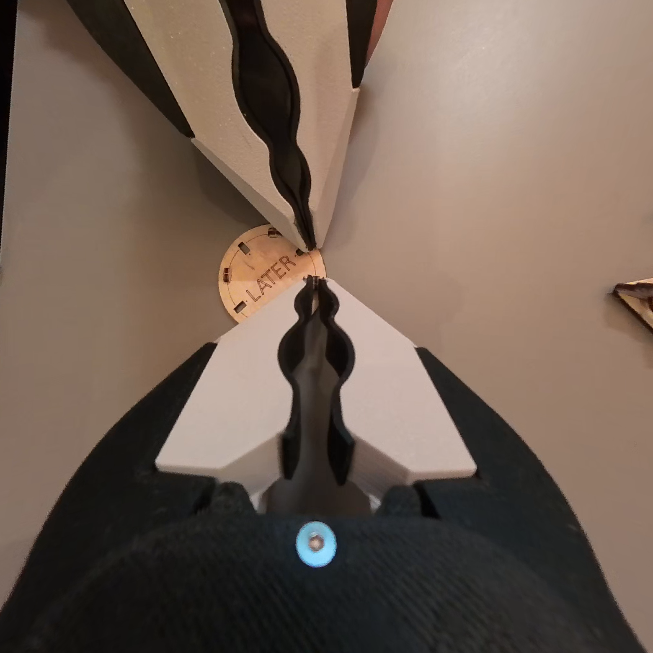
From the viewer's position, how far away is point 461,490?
0.063m

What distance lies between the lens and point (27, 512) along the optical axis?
17.8 centimetres

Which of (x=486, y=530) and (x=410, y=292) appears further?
(x=410, y=292)

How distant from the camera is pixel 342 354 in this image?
0.102 m

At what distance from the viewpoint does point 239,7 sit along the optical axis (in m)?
0.126

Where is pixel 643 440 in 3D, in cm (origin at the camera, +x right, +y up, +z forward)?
(13.0, -4.7, 14.5)

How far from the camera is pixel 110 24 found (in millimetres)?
90

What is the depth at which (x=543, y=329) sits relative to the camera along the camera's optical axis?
0.149 meters

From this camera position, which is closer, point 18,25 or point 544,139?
point 544,139

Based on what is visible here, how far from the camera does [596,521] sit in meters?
0.147

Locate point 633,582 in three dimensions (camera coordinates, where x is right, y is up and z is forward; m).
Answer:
(0.124, -0.103, 0.145)

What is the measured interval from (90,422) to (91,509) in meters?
0.144

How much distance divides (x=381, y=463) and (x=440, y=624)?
0.085 ft

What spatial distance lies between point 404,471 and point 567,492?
0.127 m

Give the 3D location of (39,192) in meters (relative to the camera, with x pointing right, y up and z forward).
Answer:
(-0.158, 0.074, 0.178)

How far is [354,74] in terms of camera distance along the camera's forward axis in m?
0.106

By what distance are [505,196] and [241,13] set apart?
0.135 meters

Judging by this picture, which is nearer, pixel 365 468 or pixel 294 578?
pixel 294 578

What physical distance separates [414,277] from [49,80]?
0.742 ft

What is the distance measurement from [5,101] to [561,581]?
0.312 meters

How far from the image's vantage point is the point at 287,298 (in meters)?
0.116

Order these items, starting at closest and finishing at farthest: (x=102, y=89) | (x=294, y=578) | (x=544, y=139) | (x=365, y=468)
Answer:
(x=294, y=578) → (x=365, y=468) → (x=544, y=139) → (x=102, y=89)

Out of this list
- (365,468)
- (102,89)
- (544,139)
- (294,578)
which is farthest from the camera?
(102,89)
